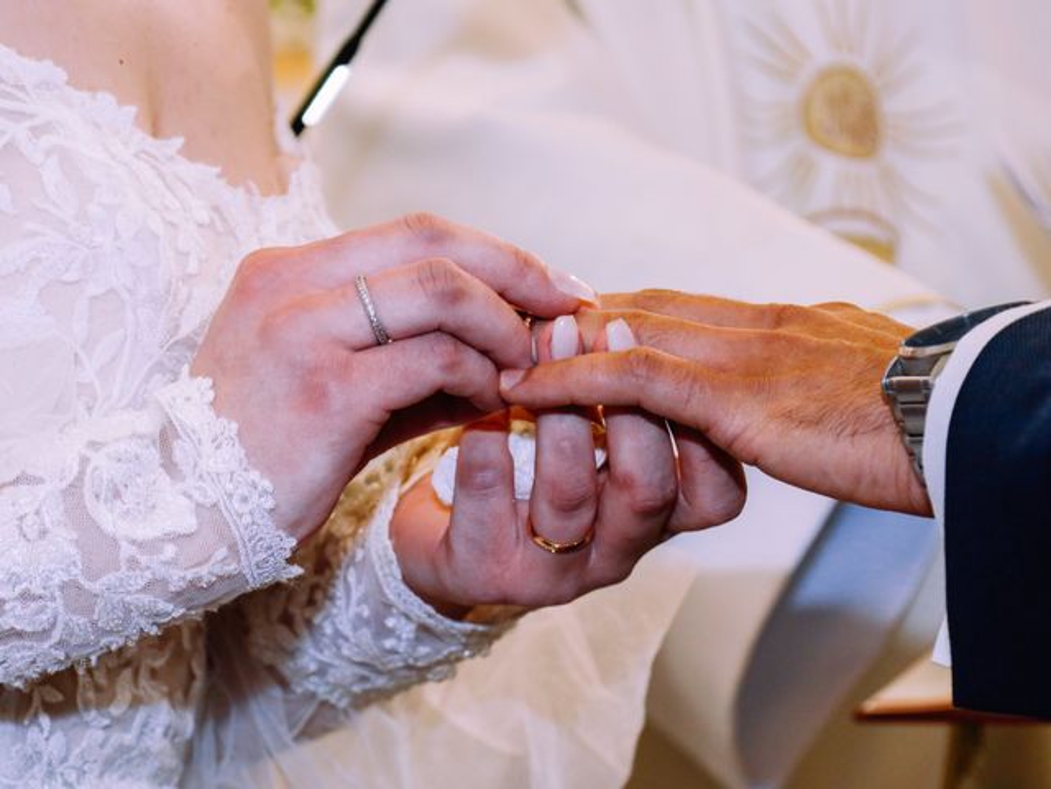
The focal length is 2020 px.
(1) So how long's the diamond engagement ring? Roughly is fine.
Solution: 1 inch
